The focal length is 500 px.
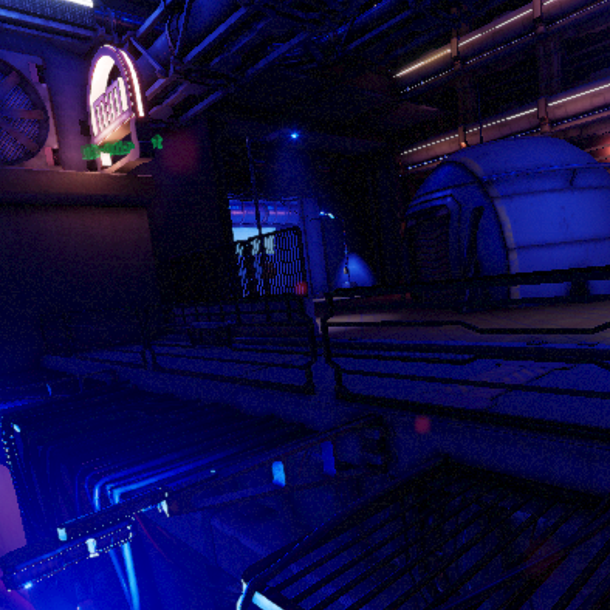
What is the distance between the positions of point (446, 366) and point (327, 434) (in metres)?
3.55

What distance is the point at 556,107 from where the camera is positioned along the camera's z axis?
24519mm

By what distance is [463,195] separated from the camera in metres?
14.6

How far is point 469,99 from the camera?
95.7 ft

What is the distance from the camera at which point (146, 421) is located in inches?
278

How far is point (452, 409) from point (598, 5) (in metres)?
26.7

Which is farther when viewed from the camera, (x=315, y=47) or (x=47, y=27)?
(x=315, y=47)

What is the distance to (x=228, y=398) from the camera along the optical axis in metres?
7.36

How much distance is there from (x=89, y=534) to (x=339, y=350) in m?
7.68

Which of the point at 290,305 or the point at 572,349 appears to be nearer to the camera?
the point at 572,349

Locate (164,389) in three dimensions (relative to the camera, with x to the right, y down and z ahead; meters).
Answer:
(-2.47, 1.57, 9.13)

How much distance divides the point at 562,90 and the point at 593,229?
15.5 meters

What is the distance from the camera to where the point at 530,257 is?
13504 millimetres

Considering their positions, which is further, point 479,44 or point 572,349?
point 479,44

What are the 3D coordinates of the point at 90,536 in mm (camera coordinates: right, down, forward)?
(-1344, 1484, 3179)

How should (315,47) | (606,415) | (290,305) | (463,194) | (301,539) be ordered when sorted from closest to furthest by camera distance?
(301,539) < (606,415) < (290,305) < (463,194) < (315,47)

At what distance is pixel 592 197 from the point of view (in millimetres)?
13682

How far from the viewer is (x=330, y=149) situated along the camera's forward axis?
3206cm

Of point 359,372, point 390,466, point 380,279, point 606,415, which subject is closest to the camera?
point 606,415

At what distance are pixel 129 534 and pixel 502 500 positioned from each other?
2683 mm

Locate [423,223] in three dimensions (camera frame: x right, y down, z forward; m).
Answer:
(4.25, -2.79, 17.39)

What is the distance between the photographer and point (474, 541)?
3022 millimetres

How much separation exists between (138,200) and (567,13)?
866 inches
